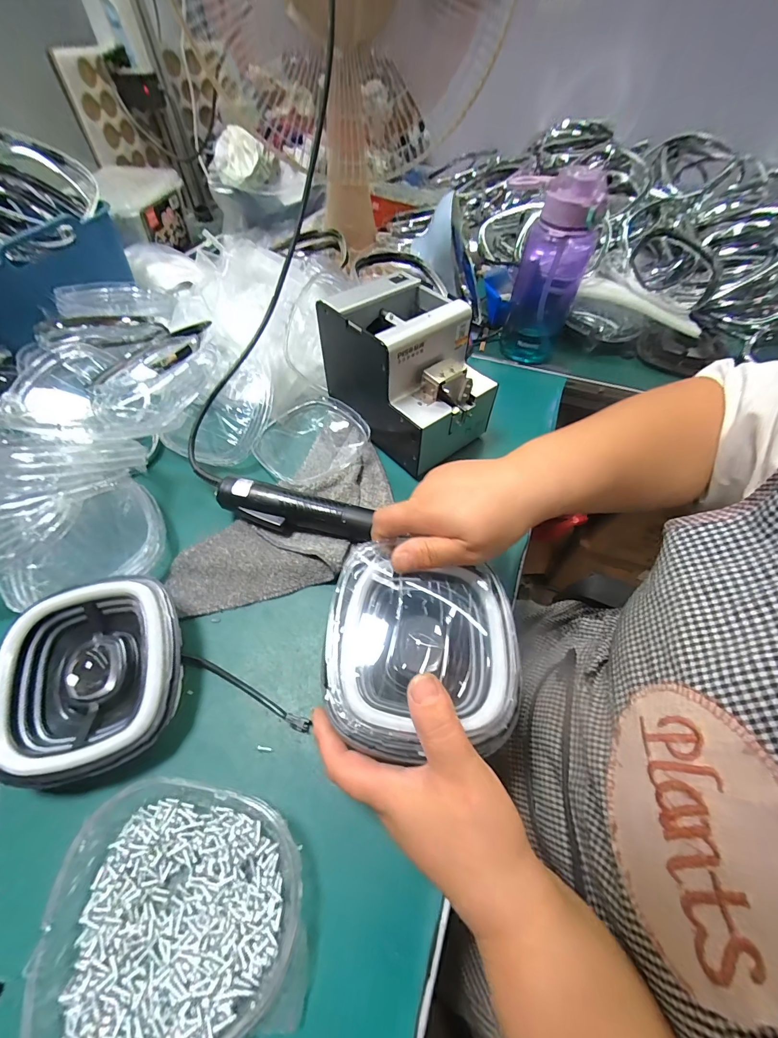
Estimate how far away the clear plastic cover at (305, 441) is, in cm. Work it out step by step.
Edge pixels: (269, 475), (357, 412)
Actual size ≈ 13.3 cm
Apparent size = √((357 − 269)² + (475 − 412)²) = 108 px
Focal length ≈ 370 px
Distance from the camera = focal length × actual size / apparent size = 370 × 13.3 / 108 = 45.6 cm
